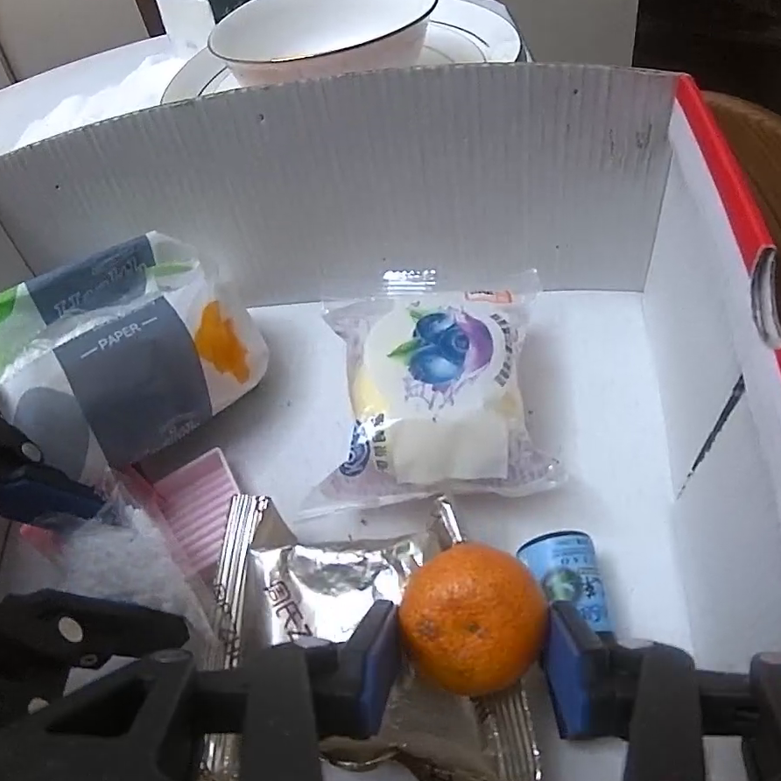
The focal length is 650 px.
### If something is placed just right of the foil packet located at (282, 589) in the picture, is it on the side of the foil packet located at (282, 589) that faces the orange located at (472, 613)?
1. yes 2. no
1

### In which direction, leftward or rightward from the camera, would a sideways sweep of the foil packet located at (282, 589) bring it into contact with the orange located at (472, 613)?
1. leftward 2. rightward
2

